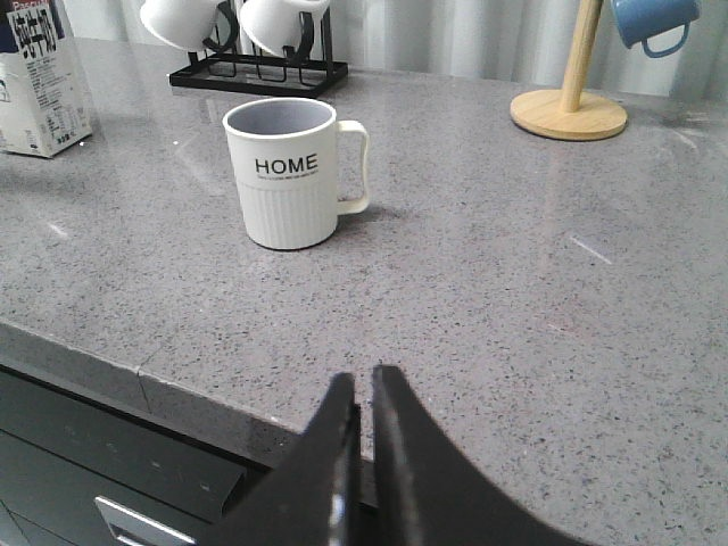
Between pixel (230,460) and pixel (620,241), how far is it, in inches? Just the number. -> 12.4
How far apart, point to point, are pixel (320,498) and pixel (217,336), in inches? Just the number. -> 11.2
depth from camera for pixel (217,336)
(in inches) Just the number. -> 13.4
